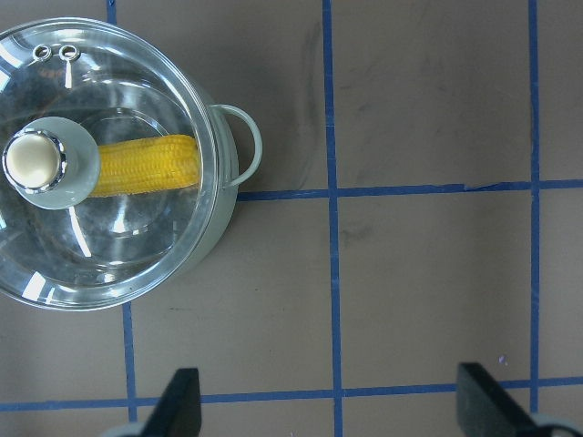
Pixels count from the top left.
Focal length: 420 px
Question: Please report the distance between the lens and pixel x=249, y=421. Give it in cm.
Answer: It's 50.1 cm away.

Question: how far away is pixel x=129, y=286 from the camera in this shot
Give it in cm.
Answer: 36.0 cm from the camera.

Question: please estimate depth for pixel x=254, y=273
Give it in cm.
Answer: Estimated at 48.9 cm.

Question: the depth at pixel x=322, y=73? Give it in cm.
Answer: 47.5 cm from the camera.

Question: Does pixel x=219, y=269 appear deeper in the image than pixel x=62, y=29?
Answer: yes

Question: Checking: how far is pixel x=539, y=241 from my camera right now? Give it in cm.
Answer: About 49.1 cm.

